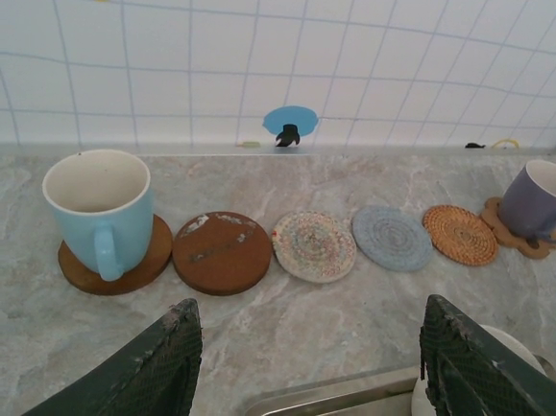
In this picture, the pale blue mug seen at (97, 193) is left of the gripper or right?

left

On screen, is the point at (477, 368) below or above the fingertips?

below

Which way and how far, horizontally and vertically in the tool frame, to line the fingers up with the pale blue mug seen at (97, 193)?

left: 8.1 in, then down: 3.9 in

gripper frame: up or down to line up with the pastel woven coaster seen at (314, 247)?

down

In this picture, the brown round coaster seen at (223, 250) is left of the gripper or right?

left

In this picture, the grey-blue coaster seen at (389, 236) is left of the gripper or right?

right

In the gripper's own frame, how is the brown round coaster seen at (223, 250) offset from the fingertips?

left: 3.7 in, then down: 7.1 in, then forward: 10.6 in

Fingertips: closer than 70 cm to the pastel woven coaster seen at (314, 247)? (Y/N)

Y

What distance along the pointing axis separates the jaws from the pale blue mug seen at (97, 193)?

~9.8 in

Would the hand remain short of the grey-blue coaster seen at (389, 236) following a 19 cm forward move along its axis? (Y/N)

Y

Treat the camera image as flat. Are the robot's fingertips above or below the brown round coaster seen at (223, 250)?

below

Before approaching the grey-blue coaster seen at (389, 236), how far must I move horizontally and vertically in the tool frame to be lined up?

right: 4.2 in, then down: 8.3 in

